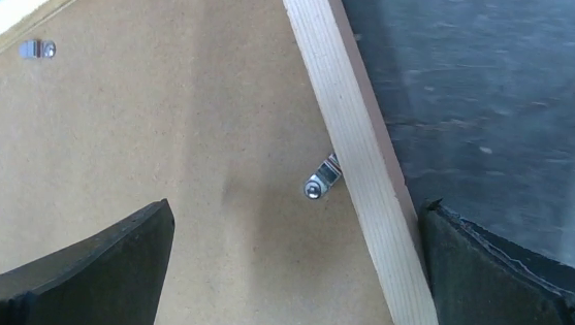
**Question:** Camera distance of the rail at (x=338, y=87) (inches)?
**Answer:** Close to 6.0 in.

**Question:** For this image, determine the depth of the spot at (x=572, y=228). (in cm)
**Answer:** It's roughly 14.5 cm from the lens.

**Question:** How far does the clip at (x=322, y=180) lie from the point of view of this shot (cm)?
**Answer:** 16.7 cm, roughly.

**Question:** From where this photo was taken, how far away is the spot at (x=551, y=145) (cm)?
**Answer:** That's 14.6 cm.

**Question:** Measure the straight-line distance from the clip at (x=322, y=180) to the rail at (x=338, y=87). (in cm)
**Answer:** Somewhere around 3.5 cm.

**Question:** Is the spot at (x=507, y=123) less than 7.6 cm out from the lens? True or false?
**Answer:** false

